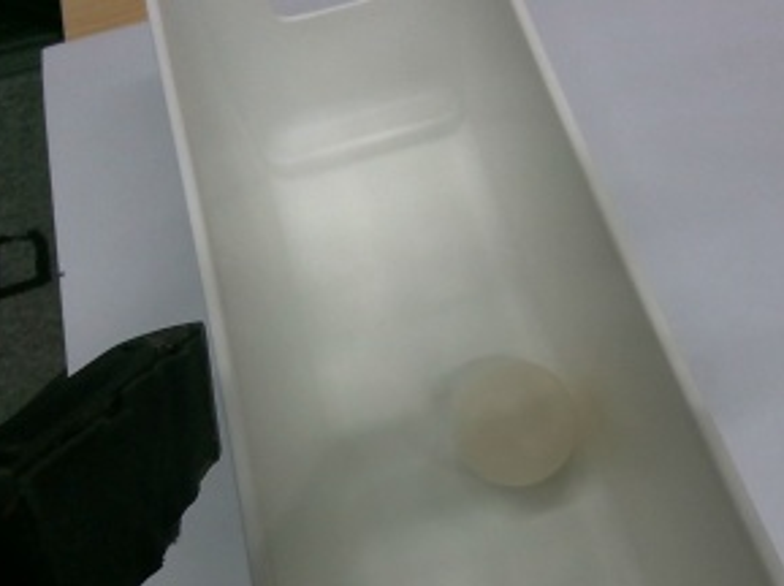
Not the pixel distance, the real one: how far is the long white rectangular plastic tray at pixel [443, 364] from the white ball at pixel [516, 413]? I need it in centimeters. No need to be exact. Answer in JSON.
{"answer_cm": 3}
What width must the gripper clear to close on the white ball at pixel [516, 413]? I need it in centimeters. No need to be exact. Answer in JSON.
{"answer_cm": 4}
